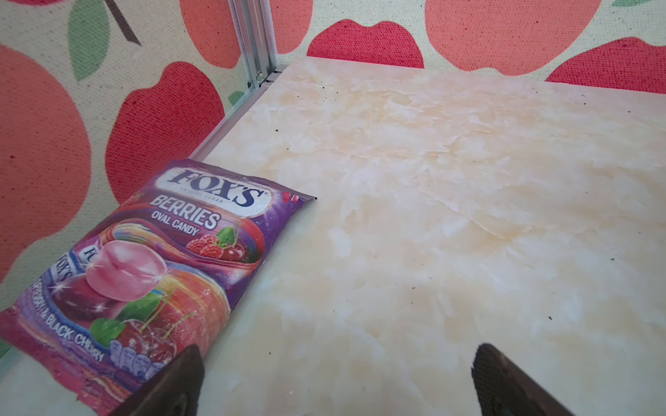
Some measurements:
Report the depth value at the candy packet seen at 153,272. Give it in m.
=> I'd say 0.164 m.
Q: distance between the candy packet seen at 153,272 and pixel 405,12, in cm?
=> Around 39.0 cm, point to point.
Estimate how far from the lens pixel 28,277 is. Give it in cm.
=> It's about 21.8 cm away.
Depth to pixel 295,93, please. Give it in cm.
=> 35.3 cm.
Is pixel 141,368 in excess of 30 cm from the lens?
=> no
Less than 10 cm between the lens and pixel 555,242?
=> no
